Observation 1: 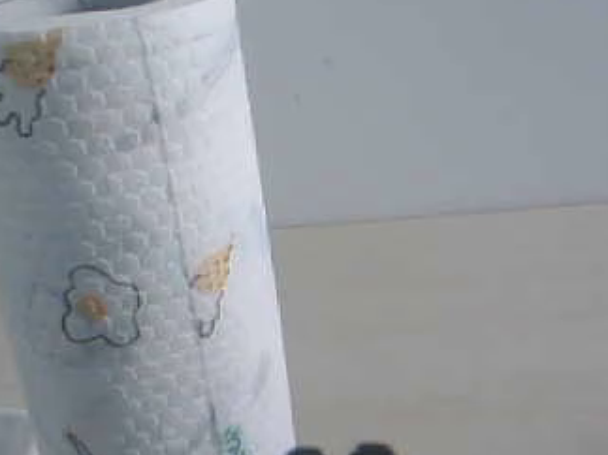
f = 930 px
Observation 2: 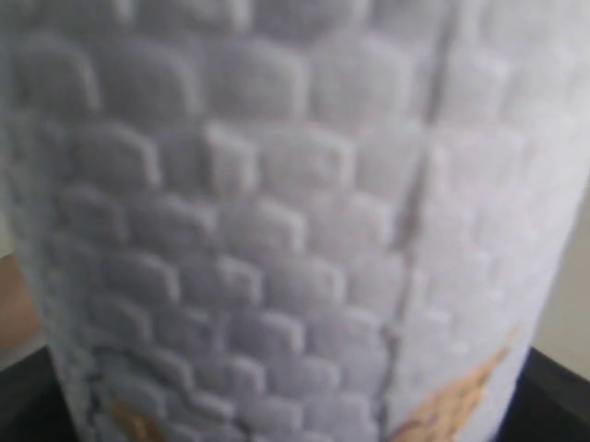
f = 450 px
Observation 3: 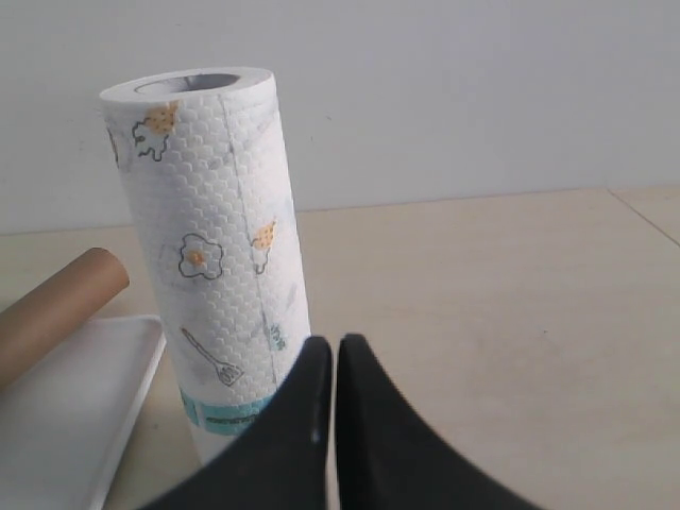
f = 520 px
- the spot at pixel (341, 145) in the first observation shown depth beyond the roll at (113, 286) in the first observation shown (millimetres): 439
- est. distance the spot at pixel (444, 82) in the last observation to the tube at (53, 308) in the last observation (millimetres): 480
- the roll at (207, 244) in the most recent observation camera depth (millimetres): 243
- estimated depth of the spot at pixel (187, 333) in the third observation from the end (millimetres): 256
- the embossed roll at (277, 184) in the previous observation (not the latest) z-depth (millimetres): 42
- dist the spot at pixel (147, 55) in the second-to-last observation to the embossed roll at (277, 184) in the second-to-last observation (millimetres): 16
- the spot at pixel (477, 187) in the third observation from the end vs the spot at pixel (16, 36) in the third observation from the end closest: spot at pixel (16, 36) in the third observation from the end
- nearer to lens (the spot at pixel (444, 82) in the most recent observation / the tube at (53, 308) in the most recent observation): tube at (53, 308) in the most recent observation
